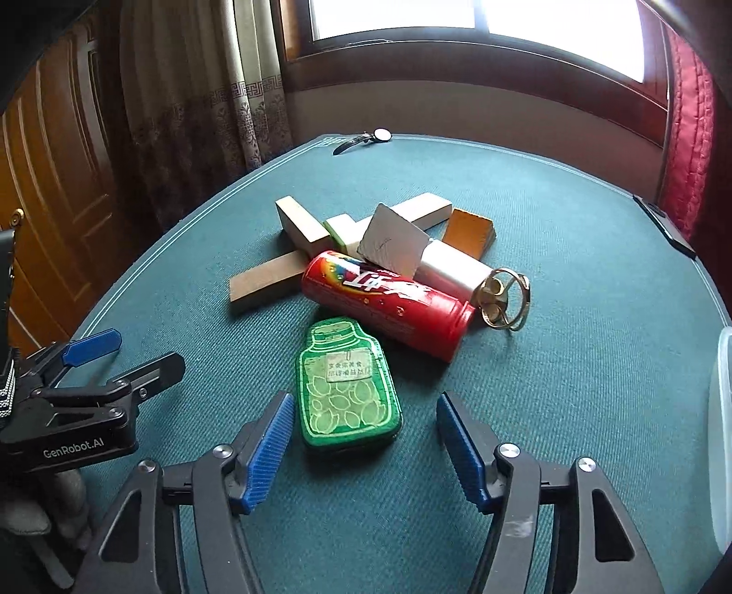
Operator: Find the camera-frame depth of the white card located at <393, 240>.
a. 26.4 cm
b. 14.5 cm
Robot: b
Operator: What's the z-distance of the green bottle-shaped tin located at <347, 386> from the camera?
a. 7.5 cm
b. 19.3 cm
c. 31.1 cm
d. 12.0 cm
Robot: d
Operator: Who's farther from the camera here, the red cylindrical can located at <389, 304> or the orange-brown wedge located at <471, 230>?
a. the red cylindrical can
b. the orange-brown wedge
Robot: b
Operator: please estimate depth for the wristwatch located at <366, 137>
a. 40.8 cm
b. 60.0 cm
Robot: a
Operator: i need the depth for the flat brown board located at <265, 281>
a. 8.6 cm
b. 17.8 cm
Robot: b
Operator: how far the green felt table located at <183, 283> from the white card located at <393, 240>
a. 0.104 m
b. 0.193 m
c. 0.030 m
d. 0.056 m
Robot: b
